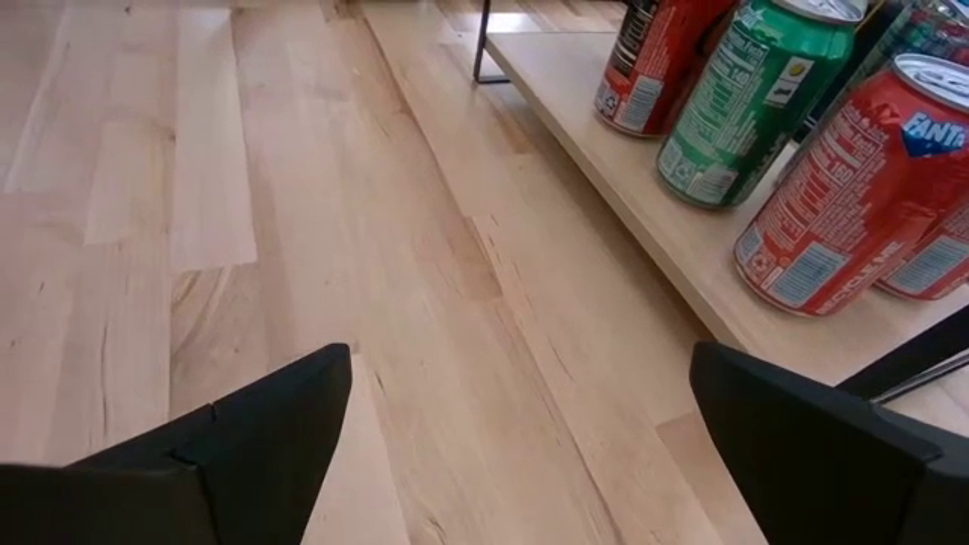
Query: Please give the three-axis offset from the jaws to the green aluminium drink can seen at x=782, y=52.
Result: 140 millimetres to the right / 75 millimetres up / 172 millimetres forward
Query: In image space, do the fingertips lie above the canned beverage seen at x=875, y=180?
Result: no
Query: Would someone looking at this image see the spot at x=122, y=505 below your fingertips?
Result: yes
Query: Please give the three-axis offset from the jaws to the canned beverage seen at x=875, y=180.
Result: 157 millimetres to the right / 21 millimetres up / 113 millimetres forward
